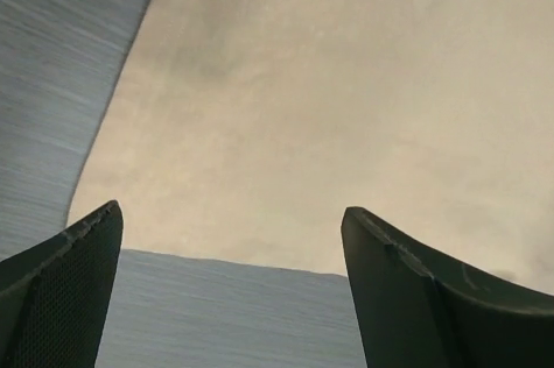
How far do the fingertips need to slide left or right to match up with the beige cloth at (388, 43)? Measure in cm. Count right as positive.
10.0

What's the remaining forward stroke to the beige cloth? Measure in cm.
17.0

